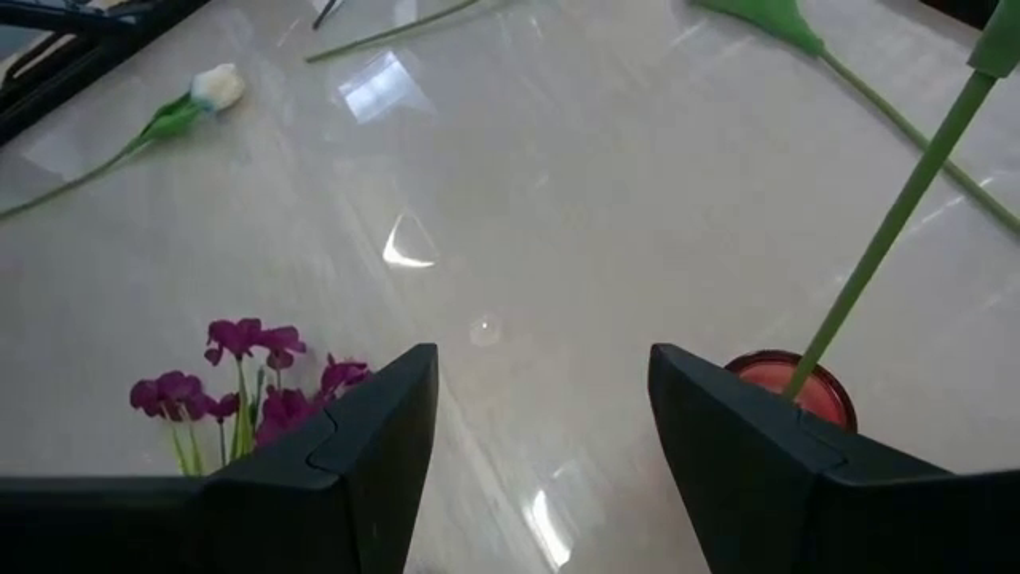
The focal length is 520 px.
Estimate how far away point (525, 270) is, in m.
0.318
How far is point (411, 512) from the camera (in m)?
0.085
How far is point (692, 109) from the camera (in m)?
0.329
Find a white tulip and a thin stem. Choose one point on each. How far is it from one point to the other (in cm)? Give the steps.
White tulip: pixel (217, 85), depth ≈ 46.2 cm
Thin stem: pixel (979, 85), depth ≈ 10.1 cm
Gap across the image ≈ 38.2 cm
Depth gap = 46.2 - 10.1 = 36.1 cm
Straight-line distance = √(gap across the image² + depth gap²) = √(38.2² + 36.1²) = 52.6 cm
